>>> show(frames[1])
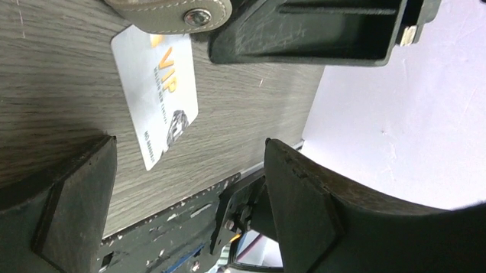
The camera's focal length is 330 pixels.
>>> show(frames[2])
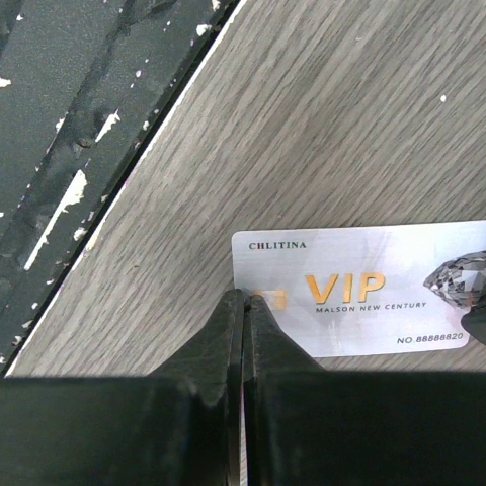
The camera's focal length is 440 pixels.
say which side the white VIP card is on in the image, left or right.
right
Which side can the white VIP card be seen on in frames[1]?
left
